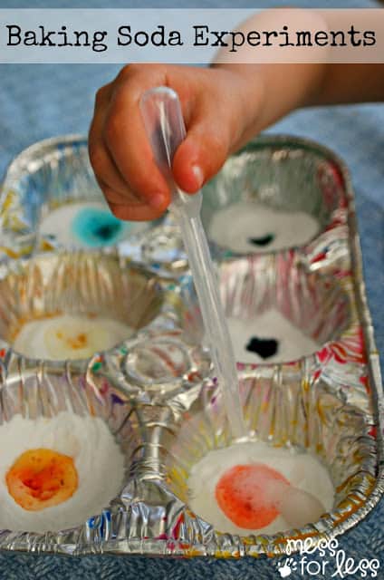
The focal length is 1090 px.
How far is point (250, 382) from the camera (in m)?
0.47
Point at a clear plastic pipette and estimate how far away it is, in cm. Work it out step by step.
Position in the image: (195, 245)
Endpoints: (157, 87), (241, 435)
Apparent span = √((241 − 157)² + (435 − 87)²) = 358 px
Real span ≈ 13.8 cm
Depth = focal length × real span / apparent span = 1090 × 13.8 / 358 = 42.0 cm
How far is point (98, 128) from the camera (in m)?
0.43
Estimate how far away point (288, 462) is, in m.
0.47
